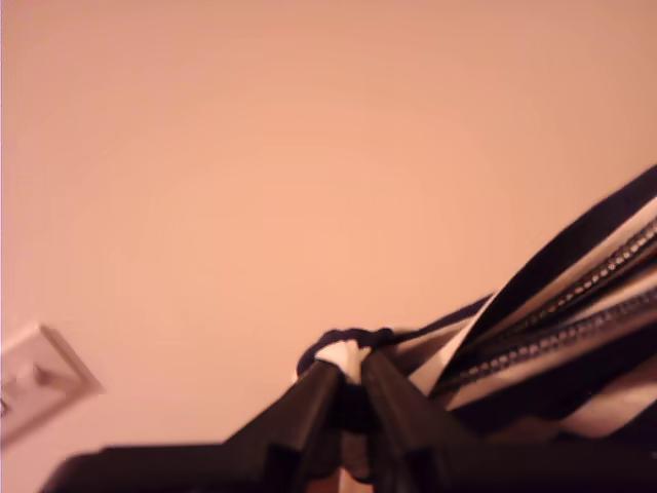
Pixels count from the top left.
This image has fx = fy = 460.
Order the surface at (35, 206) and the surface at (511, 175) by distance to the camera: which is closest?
The surface at (35, 206).
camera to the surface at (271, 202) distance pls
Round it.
Approx. 0.56 m.
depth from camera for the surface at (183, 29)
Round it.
Approx. 0.52 m.
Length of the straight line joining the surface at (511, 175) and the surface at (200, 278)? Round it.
Approx. 0.42 m.
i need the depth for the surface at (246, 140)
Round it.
Approx. 0.55 m.
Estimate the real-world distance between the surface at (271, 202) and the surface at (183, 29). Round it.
Approx. 0.21 m.
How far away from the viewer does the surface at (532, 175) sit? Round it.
Approx. 0.62 m.
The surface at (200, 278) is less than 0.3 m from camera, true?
No.
